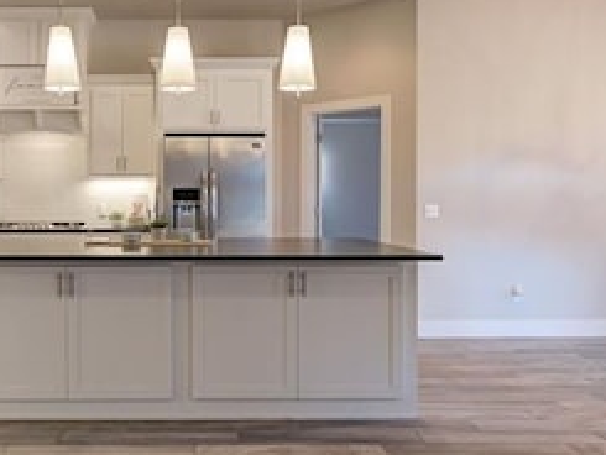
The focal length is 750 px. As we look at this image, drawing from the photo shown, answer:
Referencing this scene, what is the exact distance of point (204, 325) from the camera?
4014 millimetres

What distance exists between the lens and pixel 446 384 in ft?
16.8

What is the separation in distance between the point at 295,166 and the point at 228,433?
400 centimetres

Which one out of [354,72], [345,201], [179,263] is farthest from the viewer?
[345,201]

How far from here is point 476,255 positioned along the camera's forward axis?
6.86 m

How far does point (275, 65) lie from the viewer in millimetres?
6944

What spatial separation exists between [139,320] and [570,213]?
4.39 meters

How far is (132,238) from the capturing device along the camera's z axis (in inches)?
182

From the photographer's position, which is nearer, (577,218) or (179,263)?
(179,263)

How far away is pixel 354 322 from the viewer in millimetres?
4174

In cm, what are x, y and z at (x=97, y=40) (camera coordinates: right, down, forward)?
(-209, -190, 726)

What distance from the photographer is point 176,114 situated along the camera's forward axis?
6730mm

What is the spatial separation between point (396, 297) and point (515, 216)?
303cm

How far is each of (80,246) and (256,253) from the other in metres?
1.20

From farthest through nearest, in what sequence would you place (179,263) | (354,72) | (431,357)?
(354,72) → (431,357) → (179,263)

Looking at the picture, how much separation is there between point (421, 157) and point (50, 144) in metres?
3.50

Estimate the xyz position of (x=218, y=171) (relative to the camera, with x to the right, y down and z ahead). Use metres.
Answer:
(-0.79, -0.51, 6.78)

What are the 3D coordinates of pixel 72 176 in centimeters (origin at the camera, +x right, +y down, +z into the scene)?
(-230, -51, 713)

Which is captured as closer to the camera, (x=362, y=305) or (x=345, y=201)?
(x=362, y=305)

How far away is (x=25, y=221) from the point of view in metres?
7.02

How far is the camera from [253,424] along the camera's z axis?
13.3ft

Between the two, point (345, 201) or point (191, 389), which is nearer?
point (191, 389)

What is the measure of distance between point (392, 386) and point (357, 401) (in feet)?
0.67
